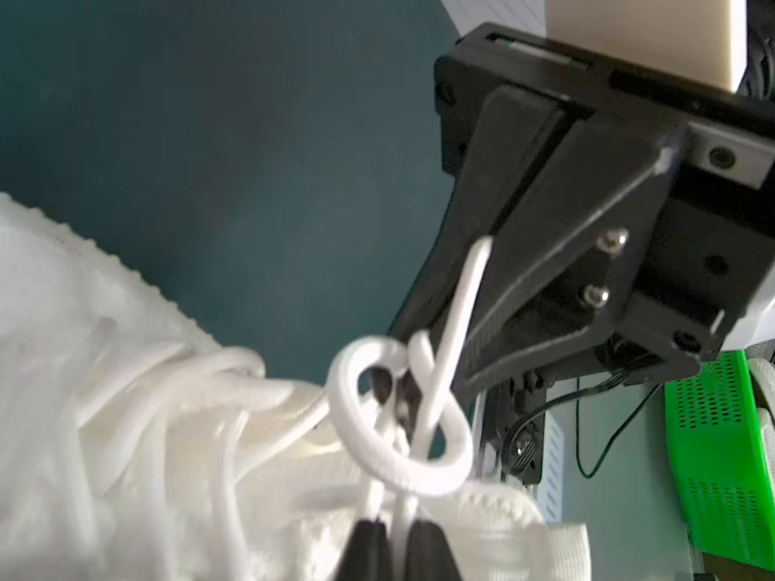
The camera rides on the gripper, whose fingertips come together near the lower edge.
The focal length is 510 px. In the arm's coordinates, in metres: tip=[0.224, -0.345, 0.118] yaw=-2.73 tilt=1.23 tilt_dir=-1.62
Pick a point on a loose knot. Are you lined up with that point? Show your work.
Loose knot: at (388, 452)
Spot straight below the gripper: (257, 558)
Error right in the picture ≈ -0.012 m, ignoring height (the point only appears right of the landing spot because of the viewpoint)
Error up in the picture ≈ 0.013 m
Picture right, in the arm's axes = (cos(yaw), sin(yaw)) = (cos(-2.73), sin(-2.73)) = (-0.916, -0.400)
Picture up, in the arm's axes = (-sin(yaw), cos(yaw)) = (0.400, -0.916)
Move = error right * picture right + error up * picture up = -0.012 * (-0.916, -0.400) + 0.013 * (0.400, -0.916) = (0.016, -0.007) m
Target = tip + move = (0.224, -0.345) + (0.016, -0.007) = (0.240, -0.352) m
Length of the move = sqrt(0.016^2 + (-0.007)^2) = 0.017 m
Lined up (within 0.02 m)? 0.017 < 0.02, so yes
